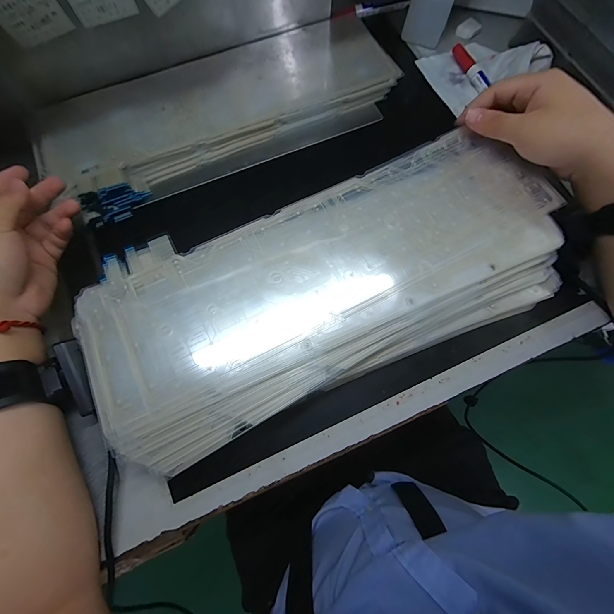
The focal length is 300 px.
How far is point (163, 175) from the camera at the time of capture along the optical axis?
359mm

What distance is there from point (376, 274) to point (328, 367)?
0.10 meters

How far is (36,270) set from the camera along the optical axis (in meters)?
0.28

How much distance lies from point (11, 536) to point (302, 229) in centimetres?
31.6

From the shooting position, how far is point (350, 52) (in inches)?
15.92

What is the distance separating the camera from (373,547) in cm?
32.5

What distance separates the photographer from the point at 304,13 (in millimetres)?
396

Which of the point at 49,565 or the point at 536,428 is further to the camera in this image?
the point at 536,428

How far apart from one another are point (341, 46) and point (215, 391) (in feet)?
1.55

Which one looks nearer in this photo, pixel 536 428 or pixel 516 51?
pixel 516 51

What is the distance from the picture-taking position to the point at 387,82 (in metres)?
0.39

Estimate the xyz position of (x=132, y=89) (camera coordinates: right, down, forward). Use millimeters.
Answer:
(-220, -273, 376)

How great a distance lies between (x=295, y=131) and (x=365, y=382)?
32.0 centimetres

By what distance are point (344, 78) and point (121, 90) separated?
283 mm

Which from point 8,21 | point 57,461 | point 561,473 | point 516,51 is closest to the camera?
point 57,461

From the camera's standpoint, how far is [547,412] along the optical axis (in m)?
1.19

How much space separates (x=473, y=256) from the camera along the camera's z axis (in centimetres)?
28.0

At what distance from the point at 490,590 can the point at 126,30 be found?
0.63m

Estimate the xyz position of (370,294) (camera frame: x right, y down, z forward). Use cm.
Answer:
(5.7, -1.1, 27.1)

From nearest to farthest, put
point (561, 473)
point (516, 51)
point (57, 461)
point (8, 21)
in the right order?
1. point (57, 461)
2. point (8, 21)
3. point (516, 51)
4. point (561, 473)

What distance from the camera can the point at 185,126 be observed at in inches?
14.17

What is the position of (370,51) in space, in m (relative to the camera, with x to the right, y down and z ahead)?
(0.086, -0.343, 0.401)
